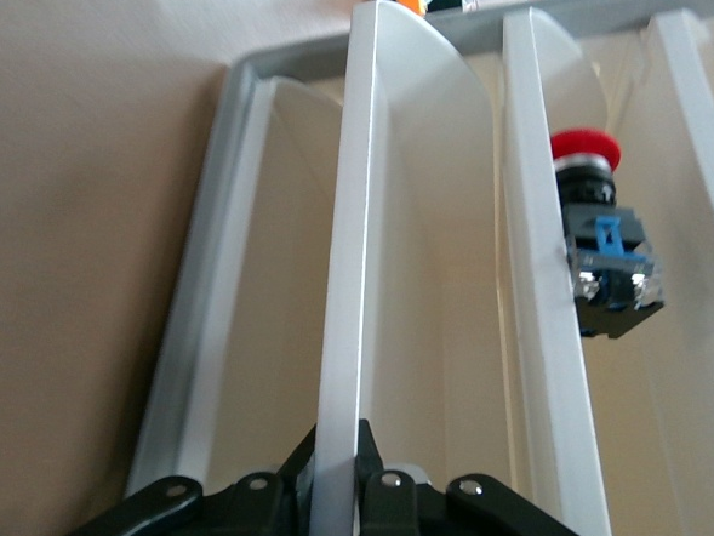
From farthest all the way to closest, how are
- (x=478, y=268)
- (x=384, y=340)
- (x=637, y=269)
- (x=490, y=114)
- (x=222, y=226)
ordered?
1. (x=478, y=268)
2. (x=490, y=114)
3. (x=222, y=226)
4. (x=384, y=340)
5. (x=637, y=269)

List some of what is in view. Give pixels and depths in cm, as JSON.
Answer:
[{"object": "red-capped button", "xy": [582, 154], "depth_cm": 18.1}, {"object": "drawer", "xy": [343, 275], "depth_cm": 15.9}]

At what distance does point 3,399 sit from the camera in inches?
5.25

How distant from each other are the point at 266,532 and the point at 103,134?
5.85 inches

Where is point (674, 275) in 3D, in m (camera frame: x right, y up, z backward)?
(0.134, -0.003, -0.192)

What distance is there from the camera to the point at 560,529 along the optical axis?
96 millimetres

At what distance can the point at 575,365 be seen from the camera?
0.468ft

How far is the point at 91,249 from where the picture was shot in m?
0.165

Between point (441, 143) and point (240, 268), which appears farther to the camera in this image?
point (441, 143)

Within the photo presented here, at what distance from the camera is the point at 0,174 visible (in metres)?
0.135

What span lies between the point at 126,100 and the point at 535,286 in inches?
6.63

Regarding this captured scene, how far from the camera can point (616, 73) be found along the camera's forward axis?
0.794ft

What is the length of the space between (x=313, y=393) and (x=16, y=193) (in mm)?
194

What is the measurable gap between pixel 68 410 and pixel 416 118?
0.204 metres

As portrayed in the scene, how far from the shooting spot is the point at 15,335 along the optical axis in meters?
0.137

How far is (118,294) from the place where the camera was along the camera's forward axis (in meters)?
0.177

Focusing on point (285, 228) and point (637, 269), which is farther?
point (285, 228)

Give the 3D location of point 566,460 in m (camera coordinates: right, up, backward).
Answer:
(0.060, -0.055, -0.132)
